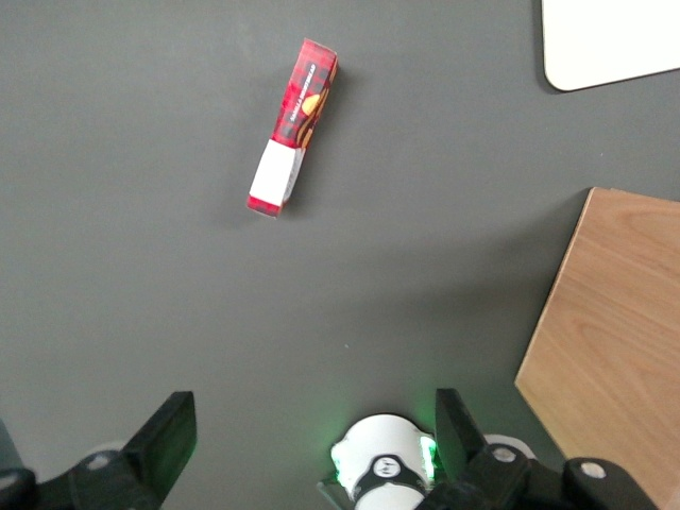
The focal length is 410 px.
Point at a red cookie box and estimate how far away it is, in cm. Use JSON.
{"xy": [295, 124], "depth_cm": 49.4}
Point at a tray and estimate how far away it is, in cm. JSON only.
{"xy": [606, 43], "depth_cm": 55.5}
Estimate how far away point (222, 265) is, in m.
0.643
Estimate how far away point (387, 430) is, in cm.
70.8
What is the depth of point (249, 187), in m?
0.608
